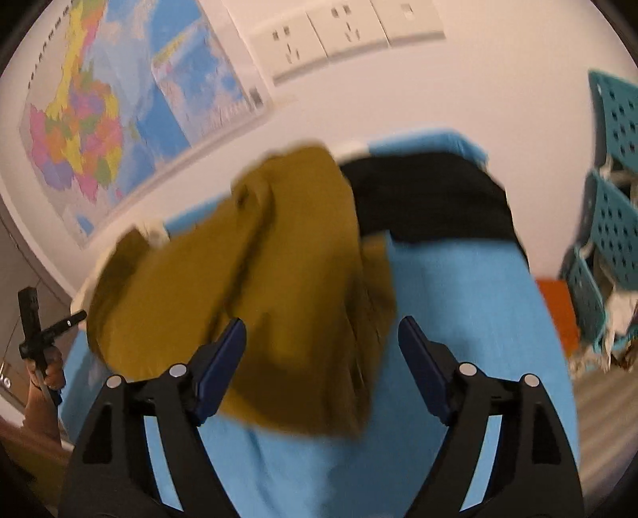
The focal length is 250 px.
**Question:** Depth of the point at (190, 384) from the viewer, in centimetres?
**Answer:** 6.6 cm.

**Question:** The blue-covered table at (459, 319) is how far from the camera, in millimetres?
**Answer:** 154 mm.

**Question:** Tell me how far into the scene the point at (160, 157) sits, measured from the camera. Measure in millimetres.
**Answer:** 358 mm.

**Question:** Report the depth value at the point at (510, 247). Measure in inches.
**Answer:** 6.6 in.

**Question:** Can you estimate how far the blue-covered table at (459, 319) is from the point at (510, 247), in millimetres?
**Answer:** 87 mm.

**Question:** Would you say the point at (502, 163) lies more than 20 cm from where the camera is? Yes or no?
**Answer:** Yes.

